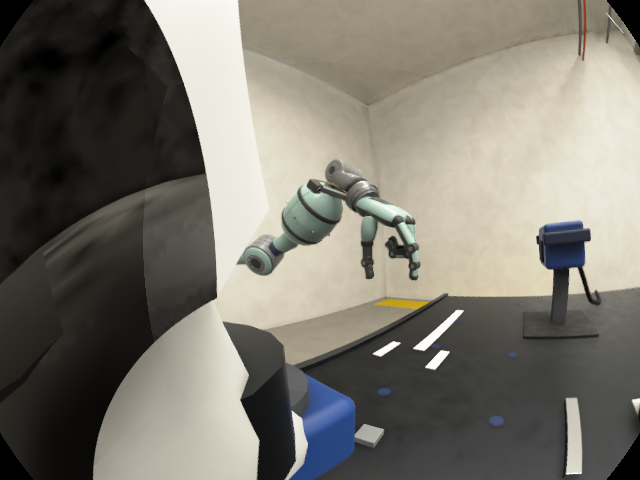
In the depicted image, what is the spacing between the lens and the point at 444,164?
4034 millimetres

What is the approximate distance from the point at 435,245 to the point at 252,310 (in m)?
3.700

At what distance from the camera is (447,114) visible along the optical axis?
3.834 m

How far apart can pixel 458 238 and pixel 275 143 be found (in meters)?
3.867

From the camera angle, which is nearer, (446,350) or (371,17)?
(446,350)

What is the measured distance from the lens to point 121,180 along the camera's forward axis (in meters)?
0.080

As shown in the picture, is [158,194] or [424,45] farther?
[424,45]

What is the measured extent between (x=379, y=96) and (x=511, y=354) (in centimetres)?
632.5

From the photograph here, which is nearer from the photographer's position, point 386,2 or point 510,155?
point 386,2

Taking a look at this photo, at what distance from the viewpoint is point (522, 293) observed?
2796 mm

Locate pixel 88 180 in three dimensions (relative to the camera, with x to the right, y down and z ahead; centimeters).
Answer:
(-11.8, -3.0, 6.8)

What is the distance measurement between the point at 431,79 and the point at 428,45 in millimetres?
1054

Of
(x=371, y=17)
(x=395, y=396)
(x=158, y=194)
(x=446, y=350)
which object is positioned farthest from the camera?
(x=371, y=17)

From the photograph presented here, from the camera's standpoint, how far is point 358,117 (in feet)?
17.193

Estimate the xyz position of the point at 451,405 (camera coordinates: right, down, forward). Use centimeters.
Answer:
(26.4, 33.2, 31.0)

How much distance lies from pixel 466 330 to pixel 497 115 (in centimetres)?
466.7

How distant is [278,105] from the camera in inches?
144.14

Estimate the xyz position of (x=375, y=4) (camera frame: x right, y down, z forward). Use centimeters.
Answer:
(94.4, -400.7, 223.1)

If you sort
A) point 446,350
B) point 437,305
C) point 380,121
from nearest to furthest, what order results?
point 446,350 → point 437,305 → point 380,121

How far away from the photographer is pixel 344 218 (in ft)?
14.780

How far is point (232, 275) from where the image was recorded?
2958 mm

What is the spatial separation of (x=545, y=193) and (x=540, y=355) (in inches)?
161.17

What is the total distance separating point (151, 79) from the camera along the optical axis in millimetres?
61
